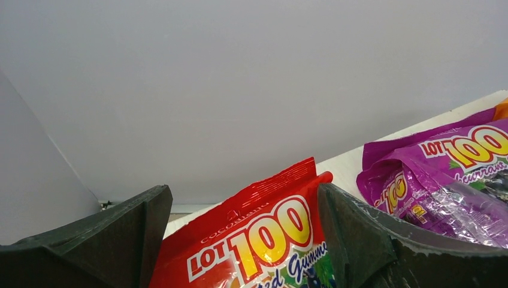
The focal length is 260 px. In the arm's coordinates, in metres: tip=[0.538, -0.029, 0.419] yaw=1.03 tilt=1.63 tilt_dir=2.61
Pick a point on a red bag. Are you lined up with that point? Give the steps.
Red bag: pixel (263, 240)
Going straight down, the gripper lands at: (244, 189)
Gap right in the picture ≈ 0.011 m
Gap up in the picture ≈ -0.028 m
Picture right, in the arm's axes = (cos(yaw), sin(yaw)) = (cos(1.03), sin(1.03)) = (0.515, 0.857)
Picture up, in the arm's axes = (-sin(yaw), cos(yaw)) = (-0.857, 0.515)
Move = gap right × picture right + gap up × picture up = 0.011 × (0.515, 0.857) + (-0.028) × (-0.857, 0.515) = (0.030, -0.005) m
Target = tip + move = (0.538, -0.029) + (0.030, -0.005) = (0.568, -0.034) m
Distance to move = √(0.030² + (-0.005)²) = 0.030 m
Lined up (within 0.02 m)? 0.030 ≥ 0.02, so no
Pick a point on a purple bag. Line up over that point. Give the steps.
Purple bag: pixel (443, 180)
Going straight down, the gripper lands at: (244, 189)
Gap right in the picture ≈ 0.119 m
Gap up in the picture ≈ 0.007 m
Picture right, in the arm's axes = (cos(yaw), sin(yaw)) = (cos(1.03), sin(1.03)) = (0.515, 0.857)
Picture up, in the arm's axes = (-sin(yaw), cos(yaw)) = (-0.857, 0.515)
Move = gap right × picture right + gap up × picture up = 0.119 × (0.515, 0.857) + 0.007 × (-0.857, 0.515) = (0.055, 0.106) m
Target = tip + move = (0.538, -0.029) + (0.055, 0.106) = (0.593, 0.077) m
Distance to move = √(0.055² + 0.106²) = 0.119 m
Already lined up (within 0.02 m)? 0.119 ≥ 0.02, so no
